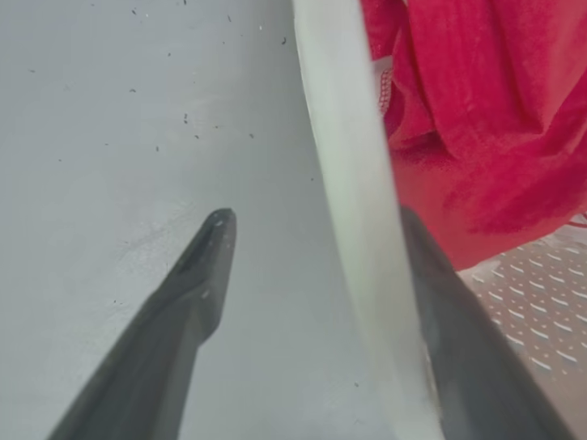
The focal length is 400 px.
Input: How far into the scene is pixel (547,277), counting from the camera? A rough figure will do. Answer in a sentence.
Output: Seen from the camera, pixel (547,277) lies at a depth of 225 millimetres.
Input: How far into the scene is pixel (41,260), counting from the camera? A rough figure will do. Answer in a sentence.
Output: Seen from the camera, pixel (41,260) lies at a depth of 237 millimetres.
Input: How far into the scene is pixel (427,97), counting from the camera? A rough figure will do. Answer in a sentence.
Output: Seen from the camera, pixel (427,97) lies at a depth of 172 millimetres.
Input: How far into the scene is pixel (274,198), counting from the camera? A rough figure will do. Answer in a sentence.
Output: Seen from the camera, pixel (274,198) lies at a depth of 238 millimetres.
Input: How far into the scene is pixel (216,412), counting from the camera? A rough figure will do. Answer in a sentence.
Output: Seen from the camera, pixel (216,412) lies at a depth of 271 millimetres.
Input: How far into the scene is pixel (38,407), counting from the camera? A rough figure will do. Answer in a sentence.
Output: Seen from the camera, pixel (38,407) lies at a depth of 257 millimetres.
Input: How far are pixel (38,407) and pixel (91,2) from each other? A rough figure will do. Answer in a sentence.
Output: Taking depth into account, pixel (38,407) and pixel (91,2) are 240 millimetres apart.
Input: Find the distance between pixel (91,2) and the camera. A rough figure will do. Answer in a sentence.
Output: The distance between the lens and pixel (91,2) is 207 millimetres.
